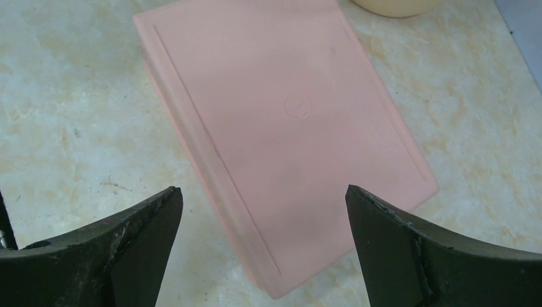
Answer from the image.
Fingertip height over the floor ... 163 millimetres
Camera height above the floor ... 311 millimetres
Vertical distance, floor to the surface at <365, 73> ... 83 millimetres
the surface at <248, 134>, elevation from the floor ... 84 millimetres
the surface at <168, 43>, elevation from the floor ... 84 millimetres
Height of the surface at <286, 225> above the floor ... 84 millimetres
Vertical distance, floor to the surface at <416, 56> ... 0 millimetres
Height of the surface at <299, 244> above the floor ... 84 millimetres
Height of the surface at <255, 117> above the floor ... 84 millimetres
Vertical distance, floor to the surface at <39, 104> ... 0 millimetres
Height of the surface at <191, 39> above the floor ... 84 millimetres
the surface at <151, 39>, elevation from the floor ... 85 millimetres
